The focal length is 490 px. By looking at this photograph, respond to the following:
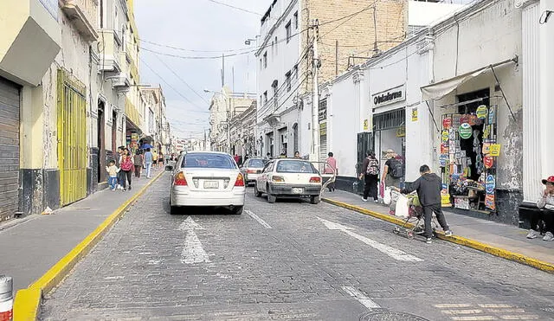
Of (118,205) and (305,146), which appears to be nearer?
(118,205)

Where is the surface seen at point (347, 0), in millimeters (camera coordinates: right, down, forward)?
(4041, -9172, 27875)

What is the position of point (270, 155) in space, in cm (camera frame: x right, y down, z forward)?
(-51, -41, 3841)

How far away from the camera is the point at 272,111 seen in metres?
37.0

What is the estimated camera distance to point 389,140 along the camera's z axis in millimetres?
17766

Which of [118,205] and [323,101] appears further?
[323,101]

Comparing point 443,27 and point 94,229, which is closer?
point 94,229

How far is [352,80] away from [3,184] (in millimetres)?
13766

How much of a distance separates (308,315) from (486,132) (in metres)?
8.62

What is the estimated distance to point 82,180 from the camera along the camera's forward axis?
592 inches

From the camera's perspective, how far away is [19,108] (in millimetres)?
10711

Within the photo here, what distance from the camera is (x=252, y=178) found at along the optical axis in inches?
917

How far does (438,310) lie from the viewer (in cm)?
507

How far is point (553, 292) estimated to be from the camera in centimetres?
600

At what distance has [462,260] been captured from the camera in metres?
7.79

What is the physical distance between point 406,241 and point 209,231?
3906 mm

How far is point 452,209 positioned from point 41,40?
1076 centimetres

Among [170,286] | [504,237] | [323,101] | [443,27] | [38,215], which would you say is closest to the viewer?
[170,286]

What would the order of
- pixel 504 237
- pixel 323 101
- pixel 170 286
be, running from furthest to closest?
pixel 323 101 → pixel 504 237 → pixel 170 286

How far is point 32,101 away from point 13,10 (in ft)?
9.36

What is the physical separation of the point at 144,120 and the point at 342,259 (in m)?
42.5

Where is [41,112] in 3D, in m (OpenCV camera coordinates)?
(-5.45, -1.12, 11.24)

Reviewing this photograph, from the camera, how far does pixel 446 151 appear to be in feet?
43.8
